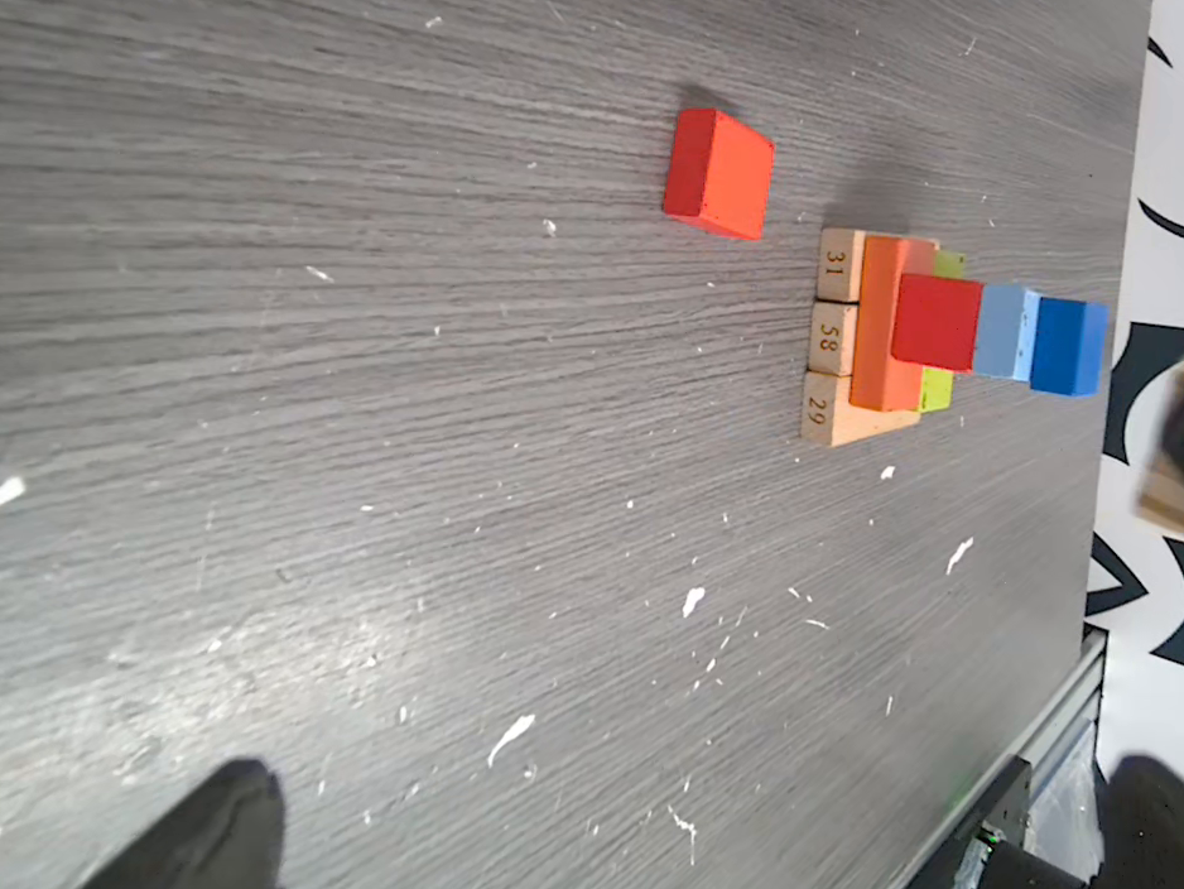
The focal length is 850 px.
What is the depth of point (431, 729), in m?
0.204
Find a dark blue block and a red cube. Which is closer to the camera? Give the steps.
Dark blue block: at (1067, 364), depth ≈ 28.3 cm
Red cube: at (721, 163), depth ≈ 23.9 cm
Comparison: 23.9 < 28.3
Answer: red cube
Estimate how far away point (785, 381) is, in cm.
30.6
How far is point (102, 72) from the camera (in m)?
0.138
